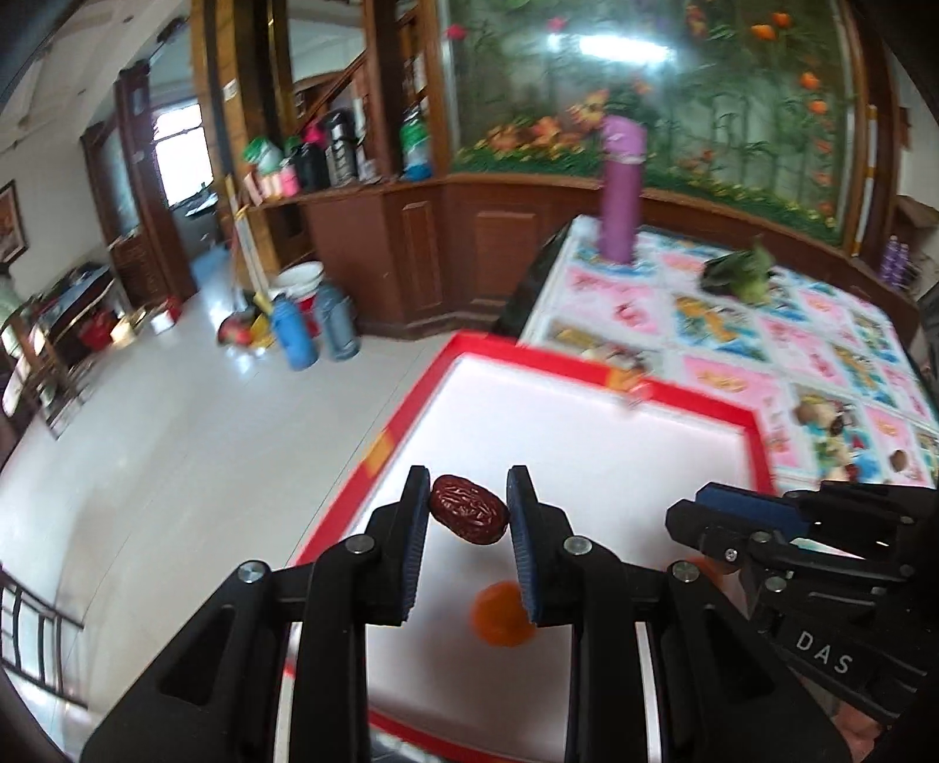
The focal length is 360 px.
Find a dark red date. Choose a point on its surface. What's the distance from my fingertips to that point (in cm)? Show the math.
Where the fingertips would meet: pixel (465, 481), depth ≈ 13.1 cm
Dark red date: pixel (464, 507), depth ≈ 11.3 cm
Ahead = object depth − fingertip depth = 11.3 − 13.1 = -1.8 cm
Right of the fingertips ≈ 0.0 cm
Down from the fingertips ≈ 0.4 cm
Total distance = √(ahead² + right² + down²) = √((-1.8)² + 0.0² + 0.4²) = 1.8 cm
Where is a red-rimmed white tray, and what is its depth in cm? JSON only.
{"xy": [493, 404], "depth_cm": 26.6}
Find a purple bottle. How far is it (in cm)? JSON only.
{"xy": [624, 138], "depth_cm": 36.3}
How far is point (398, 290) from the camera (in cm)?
149.1
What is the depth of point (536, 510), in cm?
9.4
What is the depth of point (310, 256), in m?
1.845
